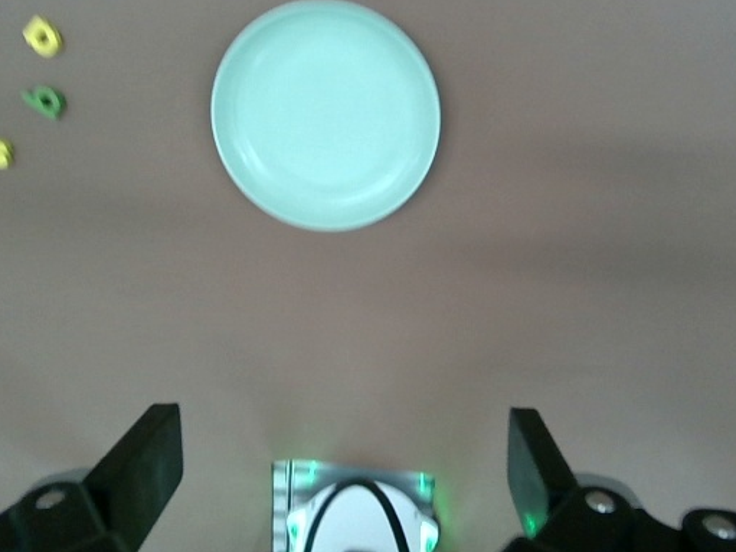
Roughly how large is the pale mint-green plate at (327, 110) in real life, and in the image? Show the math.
Physical span ≈ 20.1 cm
Opposite edges: (326, 0), (326, 229)
Span in the image = 229 - 0 = 229 px
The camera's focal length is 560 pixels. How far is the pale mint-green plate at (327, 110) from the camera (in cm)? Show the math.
Depth = focal length · physical span / span in the image = 560 · 20.1 / 229 = 49.2 cm
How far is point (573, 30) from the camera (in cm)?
46.7
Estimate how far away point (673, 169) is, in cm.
50.7
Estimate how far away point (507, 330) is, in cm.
57.8
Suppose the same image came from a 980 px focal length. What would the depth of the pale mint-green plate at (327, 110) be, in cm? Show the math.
Depth = focal length · physical span / span in the image = 980 · 20.1 / 229 = 86.0 cm
